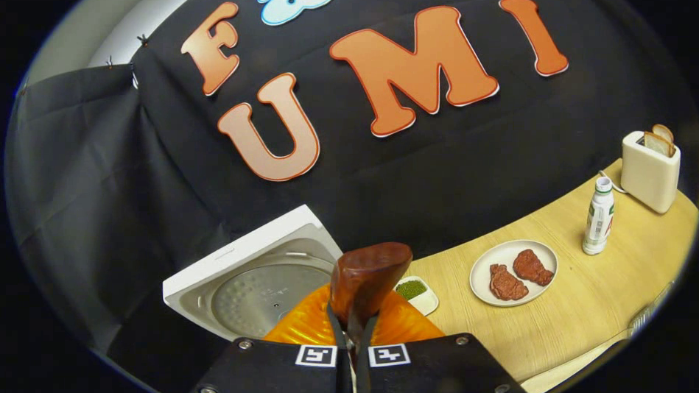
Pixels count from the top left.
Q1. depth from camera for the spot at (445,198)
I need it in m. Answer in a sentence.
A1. The estimated depth of the spot at (445,198) from the camera is 0.655 m.

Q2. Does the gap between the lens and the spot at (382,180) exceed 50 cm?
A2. Yes

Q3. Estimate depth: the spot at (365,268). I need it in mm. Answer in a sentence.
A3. Along the camera's viewing axis, the spot at (365,268) is 90 mm out.

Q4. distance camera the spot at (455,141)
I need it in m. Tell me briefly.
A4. The spot at (455,141) is at a depth of 0.568 m.

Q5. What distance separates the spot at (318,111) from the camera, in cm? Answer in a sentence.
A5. The camera is separated from the spot at (318,111) by 60.1 cm.

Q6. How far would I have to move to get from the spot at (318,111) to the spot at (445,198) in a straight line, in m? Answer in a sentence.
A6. The direct distance between the spot at (318,111) and the spot at (445,198) works out to 0.459 m.

